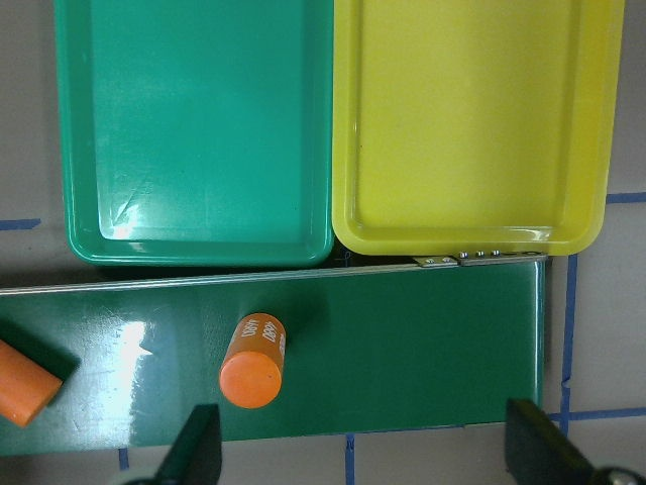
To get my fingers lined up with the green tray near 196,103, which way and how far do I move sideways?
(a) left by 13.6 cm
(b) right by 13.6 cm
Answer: a
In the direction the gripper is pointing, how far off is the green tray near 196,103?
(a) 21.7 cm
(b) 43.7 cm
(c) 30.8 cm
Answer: c
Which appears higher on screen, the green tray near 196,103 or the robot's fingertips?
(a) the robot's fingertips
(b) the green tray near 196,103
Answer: b
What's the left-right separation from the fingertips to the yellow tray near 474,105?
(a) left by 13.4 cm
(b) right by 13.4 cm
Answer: b
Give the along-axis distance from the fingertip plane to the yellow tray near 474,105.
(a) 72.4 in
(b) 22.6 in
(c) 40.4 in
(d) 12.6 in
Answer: d
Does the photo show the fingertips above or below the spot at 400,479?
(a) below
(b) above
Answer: b
